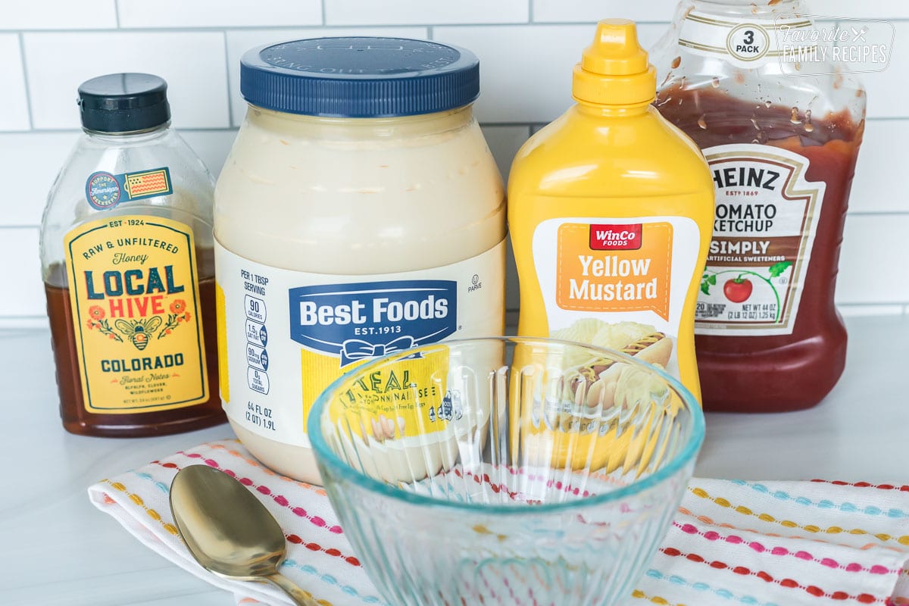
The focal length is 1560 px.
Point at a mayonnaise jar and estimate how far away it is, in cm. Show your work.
Pixel: (349, 226)
Edge pixels: (276, 470), (404, 41)
Span in the image = √((404 - 276)² + (470 - 41)²) = 448 px
Physical span ≈ 21.1 cm
Distance = focal length · physical span / span in the image = 1560 · 21.1 / 448 = 73.5 cm
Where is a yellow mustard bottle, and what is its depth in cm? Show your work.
Pixel: (613, 215)
Edge pixels: (563, 426), (599, 23)
Span in the image = √((599 - 563)² + (426 - 23)²) = 405 px
Physical span ≈ 19.5 cm
Distance = focal length · physical span / span in the image = 1560 · 19.5 / 405 = 75.1 cm
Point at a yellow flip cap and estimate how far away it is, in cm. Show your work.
Pixel: (614, 67)
Edge pixels: (610, 104), (620, 19)
Span in the image = √((620 - 610)² + (104 - 19)²) = 86 px
Physical span ≈ 4.0 cm
Distance = focal length · physical span / span in the image = 1560 · 4.0 / 86 = 72.6 cm
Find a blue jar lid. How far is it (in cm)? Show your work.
Pixel: (360, 76)
Edge pixels: (240, 76), (478, 76)
Span in the image = 478 - 240 = 238 px
Physical span ≈ 11.0 cm
Distance = focal length · physical span / span in the image = 1560 · 11.0 / 238 = 72.1 cm
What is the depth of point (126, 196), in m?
0.790
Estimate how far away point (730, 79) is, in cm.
80.0
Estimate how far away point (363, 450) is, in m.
0.721
